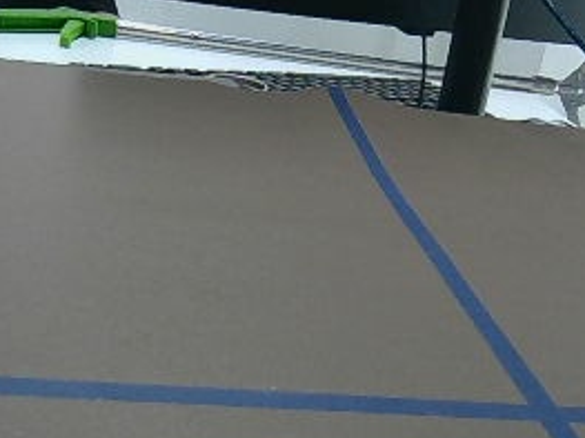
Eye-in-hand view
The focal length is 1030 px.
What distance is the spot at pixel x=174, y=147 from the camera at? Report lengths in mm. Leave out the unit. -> 547
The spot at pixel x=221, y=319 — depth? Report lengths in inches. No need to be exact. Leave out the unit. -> 14
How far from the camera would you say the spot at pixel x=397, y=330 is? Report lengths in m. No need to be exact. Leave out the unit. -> 0.38
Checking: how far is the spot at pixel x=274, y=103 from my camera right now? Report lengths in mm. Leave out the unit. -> 661
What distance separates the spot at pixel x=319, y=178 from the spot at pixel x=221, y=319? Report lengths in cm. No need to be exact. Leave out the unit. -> 18
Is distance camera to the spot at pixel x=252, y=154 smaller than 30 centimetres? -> No
